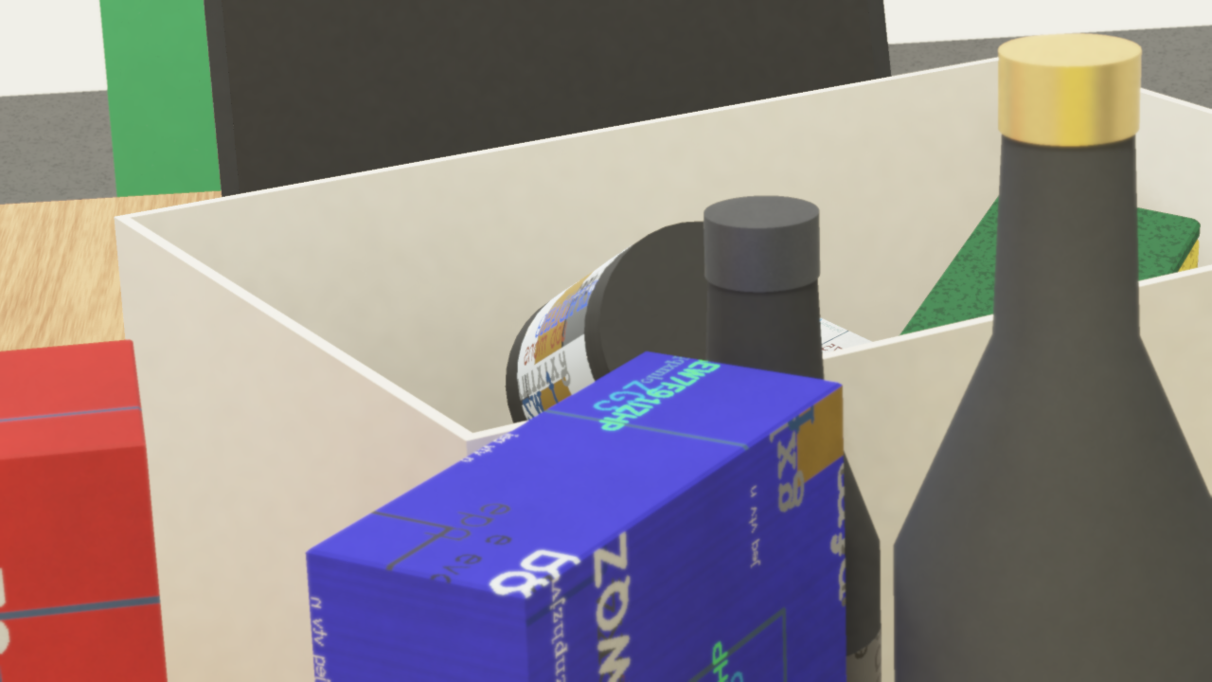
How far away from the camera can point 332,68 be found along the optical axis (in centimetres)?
155.9

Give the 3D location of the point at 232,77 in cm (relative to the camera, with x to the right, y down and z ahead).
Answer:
(-19.0, -13.4, 155.1)

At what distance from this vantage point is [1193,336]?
0.929 meters

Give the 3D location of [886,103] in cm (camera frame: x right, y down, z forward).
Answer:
(10.8, -9.1, 116.6)

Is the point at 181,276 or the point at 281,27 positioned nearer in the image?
the point at 181,276

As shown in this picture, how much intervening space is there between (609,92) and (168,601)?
592 millimetres

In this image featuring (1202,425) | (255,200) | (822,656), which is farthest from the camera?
(255,200)

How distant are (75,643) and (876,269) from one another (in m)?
0.547

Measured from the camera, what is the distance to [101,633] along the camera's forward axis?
0.697m

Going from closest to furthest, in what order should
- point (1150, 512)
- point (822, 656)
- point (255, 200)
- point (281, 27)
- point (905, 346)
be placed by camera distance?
point (1150, 512) < point (822, 656) < point (905, 346) < point (255, 200) < point (281, 27)

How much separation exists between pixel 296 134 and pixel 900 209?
1.522 feet

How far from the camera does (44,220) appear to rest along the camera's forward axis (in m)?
1.637

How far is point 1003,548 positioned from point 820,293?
20.72 inches

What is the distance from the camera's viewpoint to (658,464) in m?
0.698

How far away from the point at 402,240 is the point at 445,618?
0.446 m

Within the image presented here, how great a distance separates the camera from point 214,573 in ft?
3.293

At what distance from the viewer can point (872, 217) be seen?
1177 millimetres

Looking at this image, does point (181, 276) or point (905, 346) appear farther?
point (181, 276)

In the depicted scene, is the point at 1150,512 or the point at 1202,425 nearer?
the point at 1150,512

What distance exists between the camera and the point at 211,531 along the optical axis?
998mm

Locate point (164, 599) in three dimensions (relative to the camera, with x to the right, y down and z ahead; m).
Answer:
(-0.153, 0.089, 1.054)

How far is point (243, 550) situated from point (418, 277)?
150 millimetres

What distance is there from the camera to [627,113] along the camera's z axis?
1581mm
